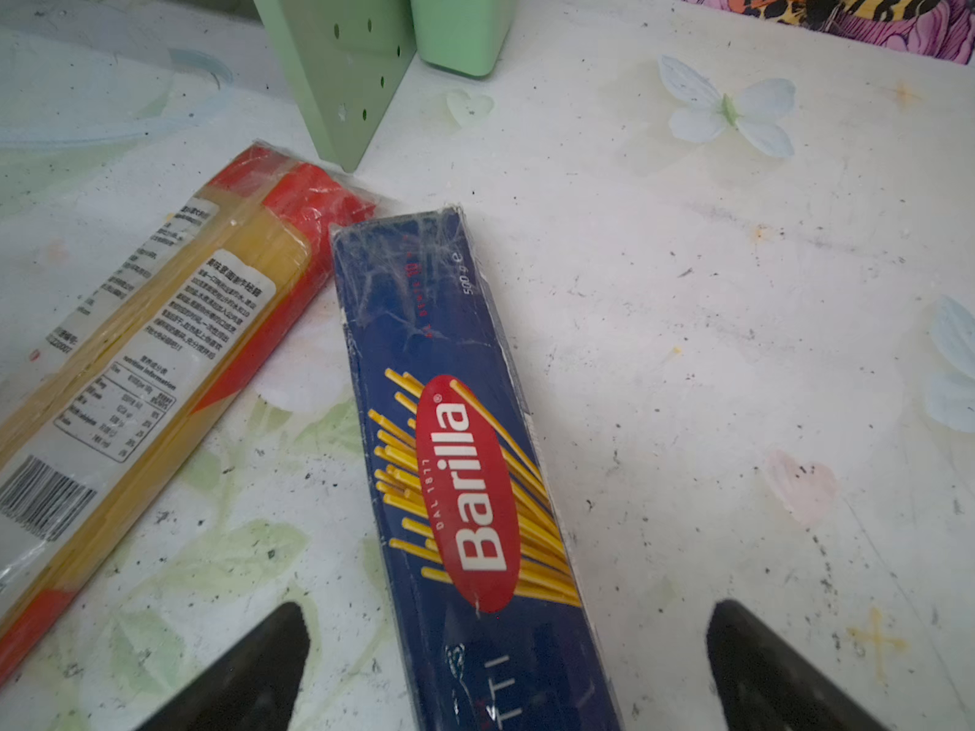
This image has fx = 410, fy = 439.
Q1. Give the horizontal offset in the image from the fingertips to the probably stiff Barilla box located at (x=493, y=624). Answer in centimeters.
A1. 0.4 cm to the left.

Q2. How far vertically does the probably stiff Barilla box located at (x=493, y=624) sit from the gripper's forward line, in the gripper's own frame (centimeters)?
A2. 4.1 cm down.

Q3. Distance the end effector must still advance to draw level with the probably stiff Barilla box located at (x=493, y=624) (centimeters)?
A3. 2.9 cm.

